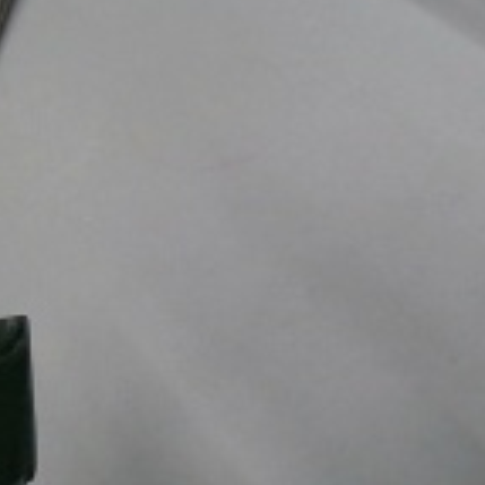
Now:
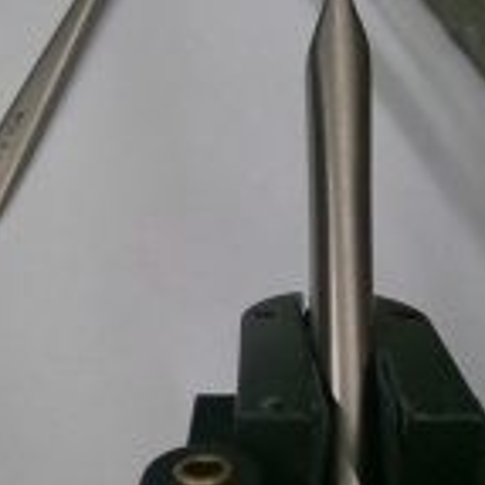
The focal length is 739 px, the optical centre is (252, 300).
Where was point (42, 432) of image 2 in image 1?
[56, 336]
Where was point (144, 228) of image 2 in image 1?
[131, 116]
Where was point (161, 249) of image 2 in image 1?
[156, 129]
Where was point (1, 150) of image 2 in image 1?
out of view
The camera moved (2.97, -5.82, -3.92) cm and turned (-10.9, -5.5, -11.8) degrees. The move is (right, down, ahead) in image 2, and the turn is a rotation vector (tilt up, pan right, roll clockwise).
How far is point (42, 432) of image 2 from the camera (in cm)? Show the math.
Match in image 1: (56, 336)
Lens distortion: small
Corrected for the turn = (56, 336) rotated by (10.9, 5.5, 11.8) degrees = (139, 163)
Shift in y = 163 - 432 = -269 px
Pixels from centre = 163 - 300 = -137 px
Depth = (focal length * move down - pixels from centre * move ahead) / shift = (739 * (-5.82) - (-137) * (-3.92)) / (-269) = (-4300.98 - 537.04) / (-269) = -4838.02 / (-269) = 18.0 cm
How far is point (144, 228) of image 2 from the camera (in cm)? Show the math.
Match in image 1: (131, 116)
Lens distortion: small
Corrected for the turn = (131, 116) rotated by (10.9, 5.5, 11.8) degrees = (254, -55)
Shift in y = -55 - 228 = -283 px
Pixels from centre = -55 - 300 = -355 px
Depth = (focal length * move down - pixels from centre * move ahead) / shift = (739 * (-5.82) - (-355) * (-3.92)) / (-283) = (-4300.98 - 1391.6) / (-283) = -5692.58 / (-283) = 20.1 cm
